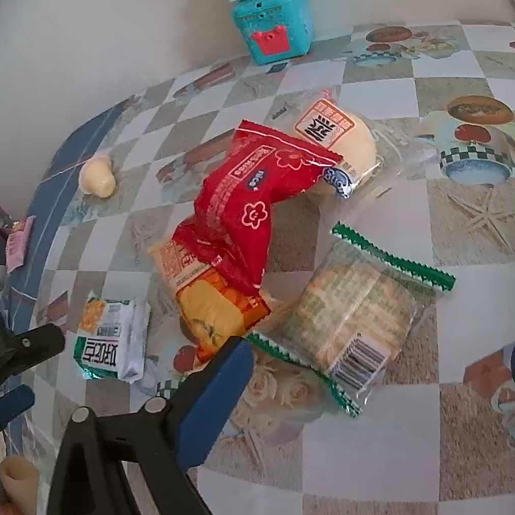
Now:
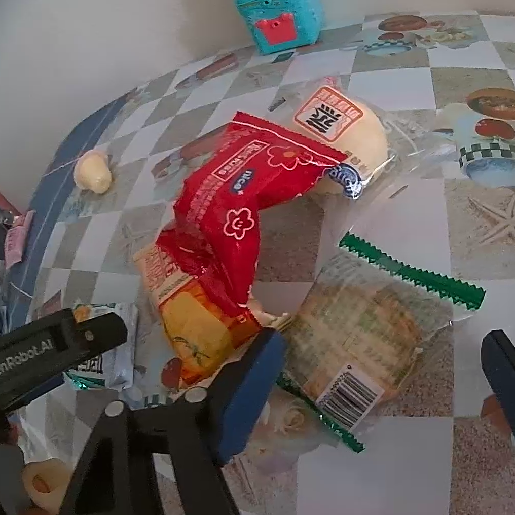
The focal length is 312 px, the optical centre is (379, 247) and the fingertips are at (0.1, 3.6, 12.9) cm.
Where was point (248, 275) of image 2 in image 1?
[261, 262]
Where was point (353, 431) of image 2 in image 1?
[358, 395]
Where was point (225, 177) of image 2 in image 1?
[240, 176]
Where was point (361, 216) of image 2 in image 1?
[351, 214]
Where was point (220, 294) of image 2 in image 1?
[238, 278]
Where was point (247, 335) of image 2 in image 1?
[258, 318]
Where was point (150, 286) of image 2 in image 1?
[166, 275]
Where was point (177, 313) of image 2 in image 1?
[195, 297]
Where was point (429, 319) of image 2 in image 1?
[415, 300]
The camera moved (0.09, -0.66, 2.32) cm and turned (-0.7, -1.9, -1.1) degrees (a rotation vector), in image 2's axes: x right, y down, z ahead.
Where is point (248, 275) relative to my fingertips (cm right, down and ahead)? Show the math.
Same point in image 1: (261, 262)
Lens distortion: small
With the camera's turn undone = (261, 262) rotated by (0.7, 1.9, 1.1) degrees = (273, 256)
Parallax in x = 273 - 248 = 25 px
Pixels from centre = 273 - 379 = -106 px
Depth = (focal length * move right - pixels from centre * move ahead) / parallax = (312 * 0.09 - (-106) * 2.32) / 25 = (28.08 - (-245.92)) / 25 = 274 / 25 = 11.0 cm
Right of the camera ~ -4.9 cm
Down from the camera ~ 1.1 cm
Offset = (right, down, depth) - fingertips = (-4.9, 1.1, 11.0) - (0.1, 3.6, 12.9) = (-5.0, -2.5, -1.9) cm
Would closing now pinch that exact spot? no
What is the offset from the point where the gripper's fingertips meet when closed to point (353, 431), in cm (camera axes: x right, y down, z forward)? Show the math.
Same point in image 1: (358, 395)
Lens distortion: too large to triangulate
Estimated depth ~ 11.6 cm
Right of the camera ~ -1.1 cm
Down from the camera ~ 7.8 cm
Offset = (right, down, depth) - fingertips = (-1.1, 7.8, 11.6) - (0.1, 3.6, 12.9) = (-1.2, 4.2, -1.3) cm
Would closing now pinch that exact spot? no
